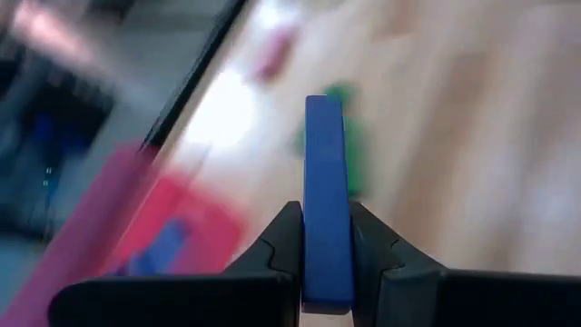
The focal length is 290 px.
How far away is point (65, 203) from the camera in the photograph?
7.367 ft

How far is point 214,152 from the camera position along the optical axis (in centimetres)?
35.9

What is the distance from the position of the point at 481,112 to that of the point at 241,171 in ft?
0.757

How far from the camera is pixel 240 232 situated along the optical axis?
0.950ft

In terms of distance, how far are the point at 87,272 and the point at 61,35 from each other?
2.973 m

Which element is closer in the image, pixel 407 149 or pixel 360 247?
pixel 360 247

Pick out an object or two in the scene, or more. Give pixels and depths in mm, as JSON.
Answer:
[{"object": "blue block", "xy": [328, 200], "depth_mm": 90}]

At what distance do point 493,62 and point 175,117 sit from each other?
383mm

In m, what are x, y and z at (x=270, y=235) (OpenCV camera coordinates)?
(-0.006, 0.018, 0.077)

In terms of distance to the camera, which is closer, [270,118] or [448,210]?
[448,210]

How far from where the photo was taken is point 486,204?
0.663 feet

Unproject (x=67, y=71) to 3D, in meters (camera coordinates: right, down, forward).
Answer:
(-1.923, -0.809, 2.487)

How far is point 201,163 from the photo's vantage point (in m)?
0.361

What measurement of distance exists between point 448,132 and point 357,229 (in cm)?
19.3

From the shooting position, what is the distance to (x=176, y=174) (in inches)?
14.76

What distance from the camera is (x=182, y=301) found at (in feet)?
0.115

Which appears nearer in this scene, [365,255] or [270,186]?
[365,255]

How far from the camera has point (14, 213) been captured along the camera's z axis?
2.353 metres
